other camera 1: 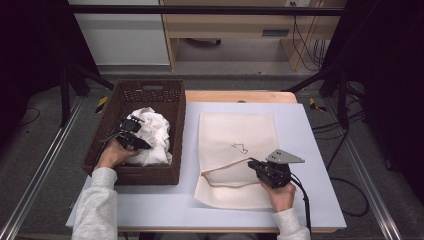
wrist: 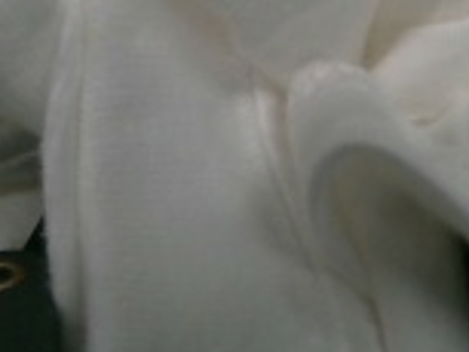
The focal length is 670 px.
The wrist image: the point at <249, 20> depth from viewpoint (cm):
8
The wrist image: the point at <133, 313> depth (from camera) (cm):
7
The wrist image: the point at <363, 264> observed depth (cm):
7
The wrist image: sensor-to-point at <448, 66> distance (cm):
9
